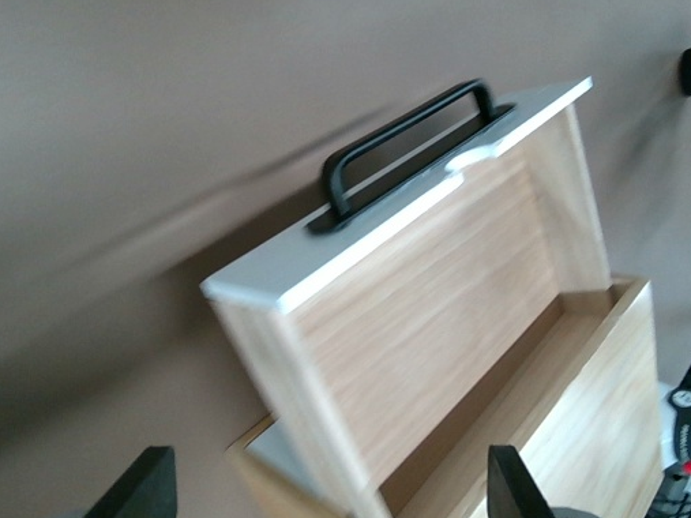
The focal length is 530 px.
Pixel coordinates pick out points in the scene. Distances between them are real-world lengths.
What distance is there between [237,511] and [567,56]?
0.710 metres

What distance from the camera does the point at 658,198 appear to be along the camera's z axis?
1.048m

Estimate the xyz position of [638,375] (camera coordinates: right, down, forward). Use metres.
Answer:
(0.272, 0.108, 0.478)

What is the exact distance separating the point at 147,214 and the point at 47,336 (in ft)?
0.334

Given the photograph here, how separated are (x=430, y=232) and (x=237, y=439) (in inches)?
9.36

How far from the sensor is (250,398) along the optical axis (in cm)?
45.5

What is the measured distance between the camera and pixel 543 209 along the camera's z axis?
19.45 inches

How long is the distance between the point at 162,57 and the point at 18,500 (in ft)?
1.011

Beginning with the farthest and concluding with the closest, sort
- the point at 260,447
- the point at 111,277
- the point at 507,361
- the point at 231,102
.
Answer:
1. the point at 507,361
2. the point at 260,447
3. the point at 231,102
4. the point at 111,277

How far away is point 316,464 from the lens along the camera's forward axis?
0.339 meters

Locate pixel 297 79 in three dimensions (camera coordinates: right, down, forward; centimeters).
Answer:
(-4.0, -15.1, 44.6)

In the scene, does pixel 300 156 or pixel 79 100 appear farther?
pixel 300 156

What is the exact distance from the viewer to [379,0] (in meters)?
0.494

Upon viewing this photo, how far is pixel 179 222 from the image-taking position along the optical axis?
1.295ft

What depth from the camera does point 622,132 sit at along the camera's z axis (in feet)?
2.931

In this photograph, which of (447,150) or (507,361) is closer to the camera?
(447,150)

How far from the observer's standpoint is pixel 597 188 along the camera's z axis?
0.852 metres

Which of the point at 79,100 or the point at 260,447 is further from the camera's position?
the point at 260,447

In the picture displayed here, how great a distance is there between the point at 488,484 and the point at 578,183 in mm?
376

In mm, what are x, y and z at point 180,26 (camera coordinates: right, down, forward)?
(-117, -165, 377)

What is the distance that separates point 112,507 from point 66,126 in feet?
0.945

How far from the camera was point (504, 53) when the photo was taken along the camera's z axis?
63.6 centimetres

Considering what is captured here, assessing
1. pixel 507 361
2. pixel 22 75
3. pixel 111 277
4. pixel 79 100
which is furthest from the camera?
pixel 507 361
